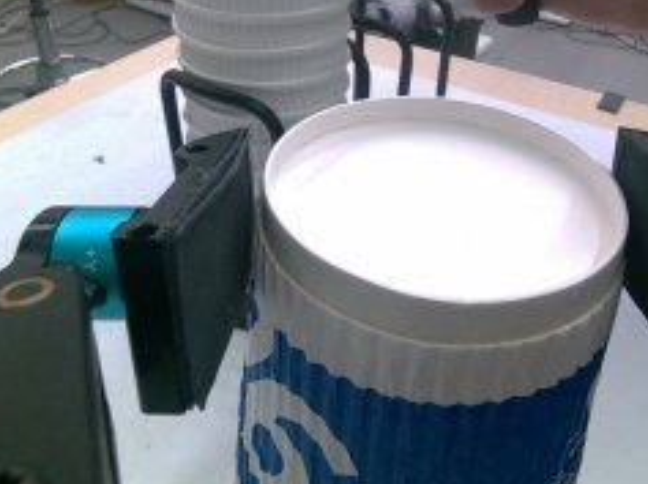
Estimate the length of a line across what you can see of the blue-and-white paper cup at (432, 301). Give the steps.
True span ≈ 5.2 cm
Edge pixels: (254, 287), (611, 317)
Span in pixels = √((611 − 254)² + (317 − 287)²) = 358 px
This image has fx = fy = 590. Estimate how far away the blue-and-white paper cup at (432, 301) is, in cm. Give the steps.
Distance from the camera = focal length × true span / span in pixels = 590 × 5.2 / 358 = 8.6 cm
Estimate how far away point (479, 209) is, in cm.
9.3
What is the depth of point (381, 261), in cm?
8.1
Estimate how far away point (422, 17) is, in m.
2.028
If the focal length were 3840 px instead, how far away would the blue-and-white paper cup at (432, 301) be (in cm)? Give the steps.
Distance from the camera = focal length × true span / span in pixels = 3840 × 5.2 / 358 = 55.8 cm
